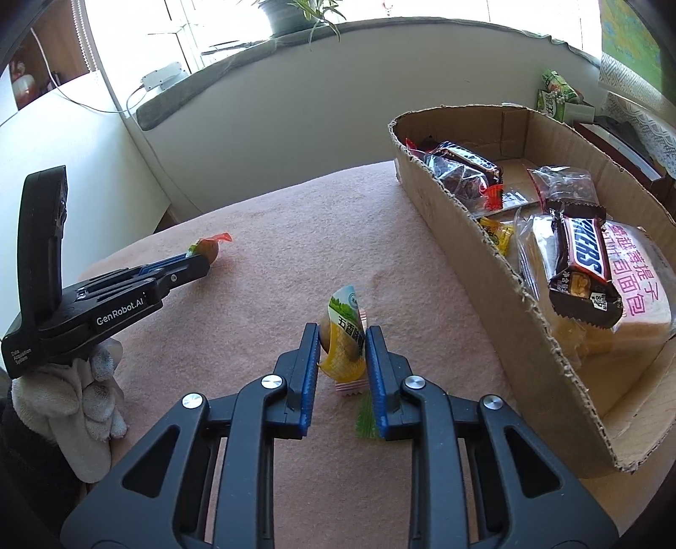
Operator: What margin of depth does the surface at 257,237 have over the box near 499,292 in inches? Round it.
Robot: 5 inches
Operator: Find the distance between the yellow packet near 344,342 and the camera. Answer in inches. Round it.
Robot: 4 inches
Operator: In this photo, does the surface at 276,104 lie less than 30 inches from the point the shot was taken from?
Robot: yes
